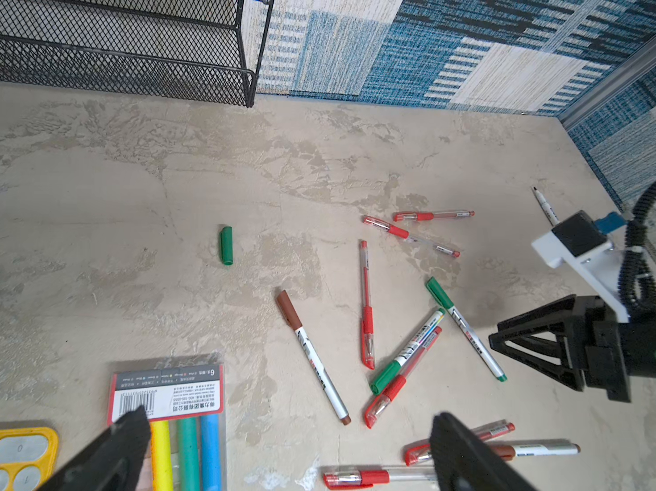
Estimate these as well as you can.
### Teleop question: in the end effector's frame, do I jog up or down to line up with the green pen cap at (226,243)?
Down.

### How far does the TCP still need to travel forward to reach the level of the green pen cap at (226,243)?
24.5 centimeters.

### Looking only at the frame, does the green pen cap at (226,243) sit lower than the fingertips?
No.

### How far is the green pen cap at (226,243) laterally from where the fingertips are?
Left: 7.2 centimeters.

